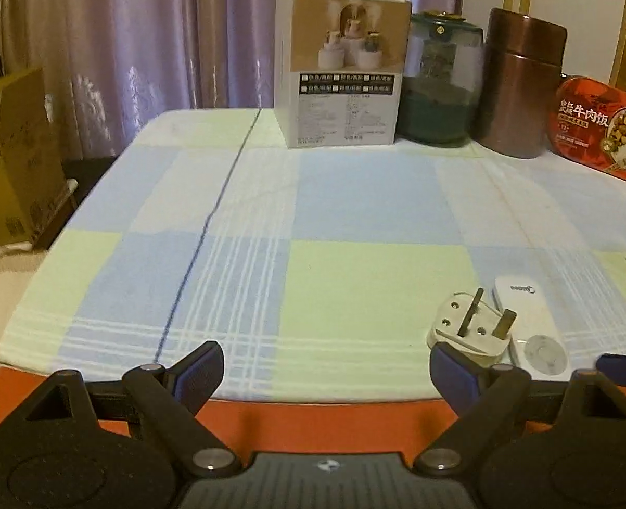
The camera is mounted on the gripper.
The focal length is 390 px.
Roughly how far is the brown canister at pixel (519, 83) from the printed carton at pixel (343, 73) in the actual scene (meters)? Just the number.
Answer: 0.230
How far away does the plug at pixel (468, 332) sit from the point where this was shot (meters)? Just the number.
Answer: 0.217
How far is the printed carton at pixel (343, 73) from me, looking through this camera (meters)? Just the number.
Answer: 0.390
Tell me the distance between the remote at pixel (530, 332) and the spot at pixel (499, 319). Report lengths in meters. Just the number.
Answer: 0.025
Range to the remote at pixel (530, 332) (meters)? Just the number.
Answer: 0.222
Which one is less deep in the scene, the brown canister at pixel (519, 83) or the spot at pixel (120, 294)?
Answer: spot at pixel (120, 294)
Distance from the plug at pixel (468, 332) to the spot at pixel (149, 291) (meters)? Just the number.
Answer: 0.216
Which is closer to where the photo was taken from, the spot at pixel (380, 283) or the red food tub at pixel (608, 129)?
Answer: spot at pixel (380, 283)
